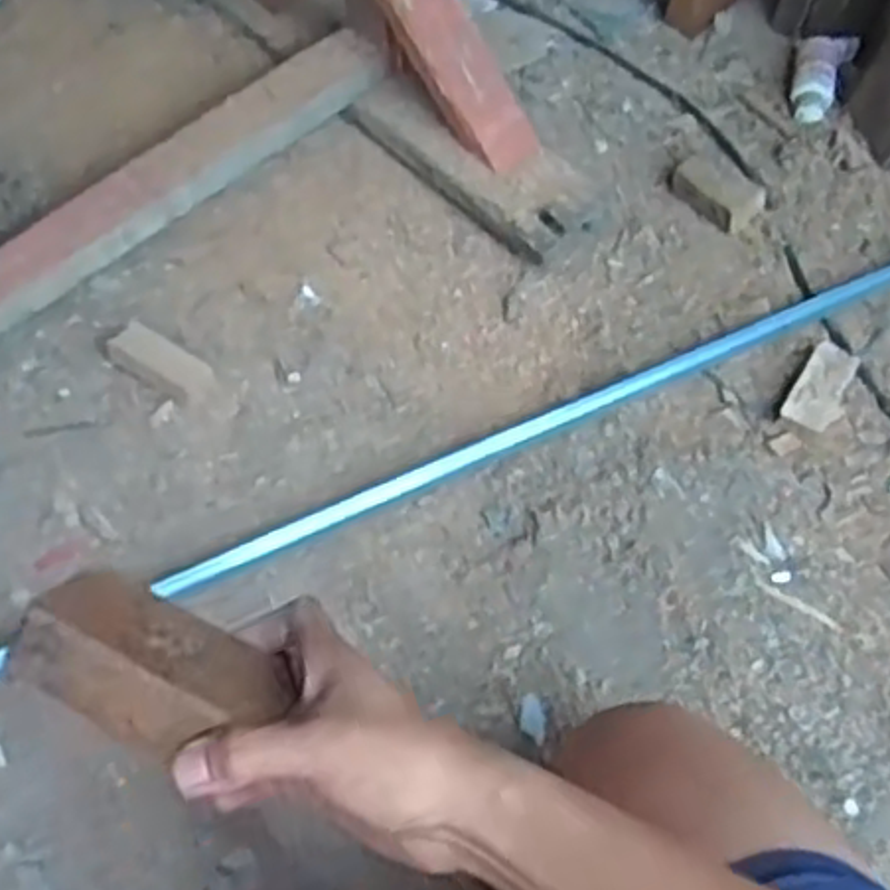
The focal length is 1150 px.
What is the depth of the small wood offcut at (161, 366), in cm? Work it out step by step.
Opposite edges: (114, 334), (214, 397)
Actual size ≈ 10.5 cm
Size in pixels = √((214 − 114)² + (397 − 334)²) = 118 px
Depth = focal length × actual size ÷ size in pixels = 1150 × 10.5 ÷ 118 = 102.3 cm
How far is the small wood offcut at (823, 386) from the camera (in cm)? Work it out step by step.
Opposite edges: (844, 349), (800, 429)
Actual size ≈ 7.8 cm
Size in pixels = √((844 − 800)² + (429 − 349)²) = 91 px
Depth = focal length × actual size ÷ size in pixels = 1150 × 7.8 ÷ 91 = 98.6 cm
